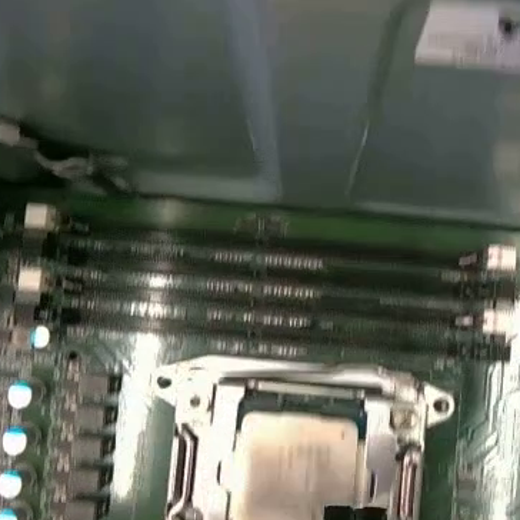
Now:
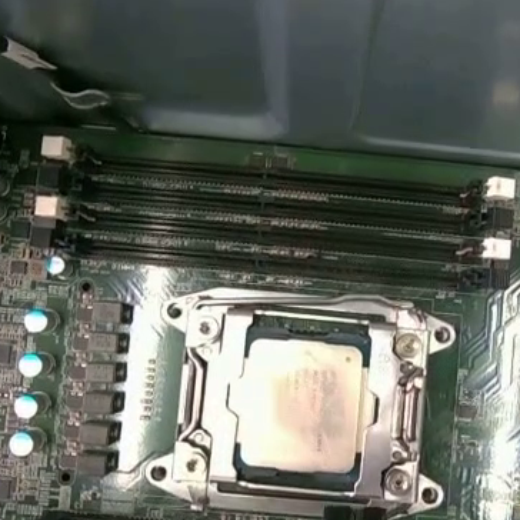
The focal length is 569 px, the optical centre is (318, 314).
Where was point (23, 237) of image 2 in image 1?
[8, 305]
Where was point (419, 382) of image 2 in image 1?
[416, 456]
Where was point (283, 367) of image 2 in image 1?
[276, 442]
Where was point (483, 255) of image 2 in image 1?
[483, 326]
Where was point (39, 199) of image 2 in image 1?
[23, 270]
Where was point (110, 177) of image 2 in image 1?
[97, 244]
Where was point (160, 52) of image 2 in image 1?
[146, 130]
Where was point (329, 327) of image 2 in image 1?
[324, 400]
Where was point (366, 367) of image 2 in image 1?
[362, 441]
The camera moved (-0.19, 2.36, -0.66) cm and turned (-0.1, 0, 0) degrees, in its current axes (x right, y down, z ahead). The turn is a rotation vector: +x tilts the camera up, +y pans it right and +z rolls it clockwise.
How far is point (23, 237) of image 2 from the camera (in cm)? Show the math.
In image 1: (8, 305)
Lens distortion: small
With the camera's turn undone = (8, 305) rotated by (0.1, 0, 0) degrees = (8, 304)
Disparity in y = 304 - 237 = 67 px
Pixels from centre = 304 - 314 = -10 px
Depth = (focal length * move down - pixels from centre * move ahead) / disparity = (569 * 2.36 - (-10) * (-0.66)) / 67 = (1342.84 - 6.6) / 67 = 1336.24 / 67 = 19.9 cm
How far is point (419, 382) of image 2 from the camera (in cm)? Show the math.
In image 1: (416, 456)
Lens distortion: small
With the camera's turn undone = (416, 456) rotated by (0.1, 0, 0) degrees = (416, 455)
Disparity in y = 455 - 382 = 73 px
Pixels from centre = 455 - 314 = 141 px
Depth = (focal length * move down - pixels from centre * move ahead) / disparity = (569 * 2.36 - 141 * (-0.66)) / 73 = (1342.84 - (-93.06)) / 73 = 1435.9 / 73 = 19.7 cm
